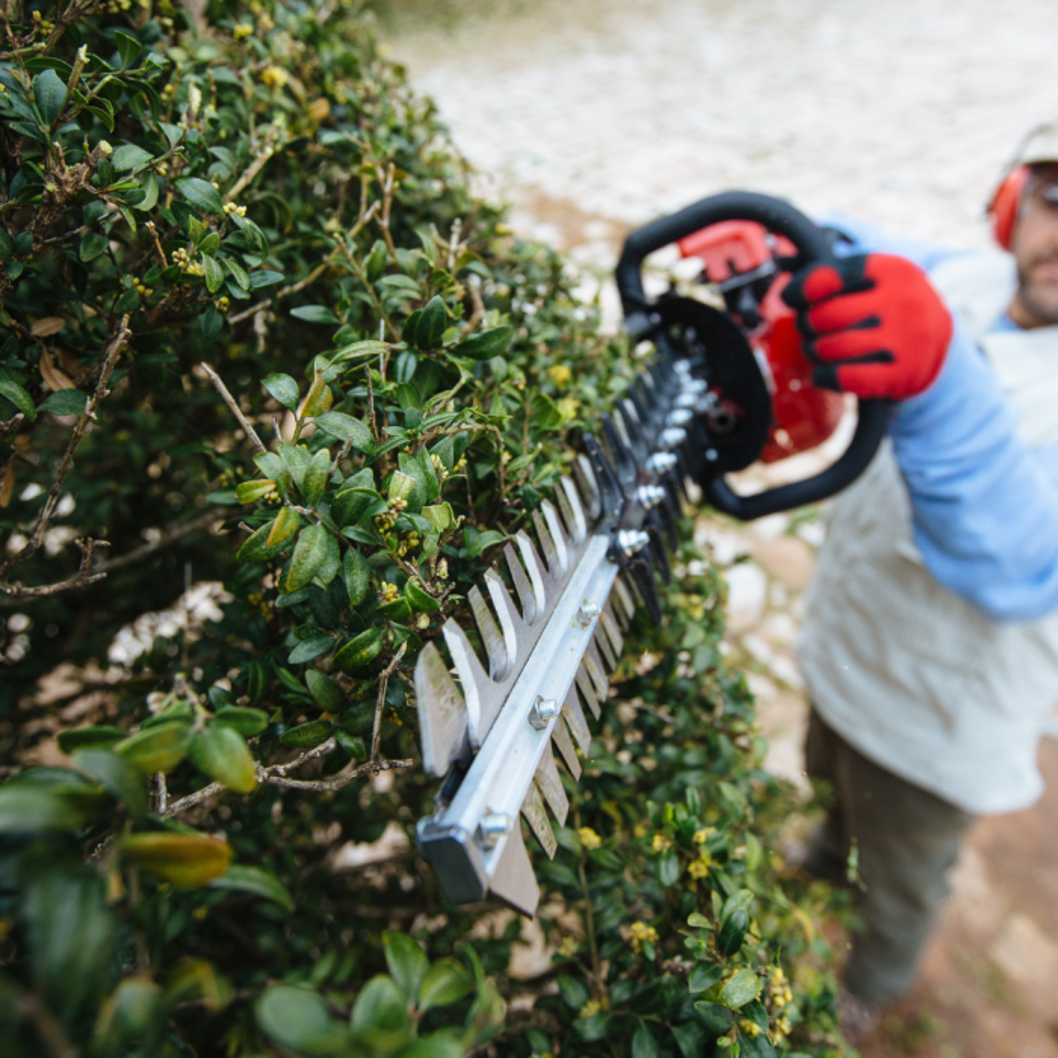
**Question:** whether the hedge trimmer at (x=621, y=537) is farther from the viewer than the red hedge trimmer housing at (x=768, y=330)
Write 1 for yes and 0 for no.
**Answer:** 0

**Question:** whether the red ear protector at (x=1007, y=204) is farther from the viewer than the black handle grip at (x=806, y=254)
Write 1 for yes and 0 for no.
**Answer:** 1

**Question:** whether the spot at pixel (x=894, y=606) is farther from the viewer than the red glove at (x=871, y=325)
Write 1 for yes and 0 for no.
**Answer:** 1

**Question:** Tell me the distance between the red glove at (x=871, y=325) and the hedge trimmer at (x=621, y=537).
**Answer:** 30.5 centimeters.

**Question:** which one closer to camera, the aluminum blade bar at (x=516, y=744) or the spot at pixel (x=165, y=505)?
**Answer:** The aluminum blade bar at (x=516, y=744).

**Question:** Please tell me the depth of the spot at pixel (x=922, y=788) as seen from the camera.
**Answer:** 93.6 centimeters.

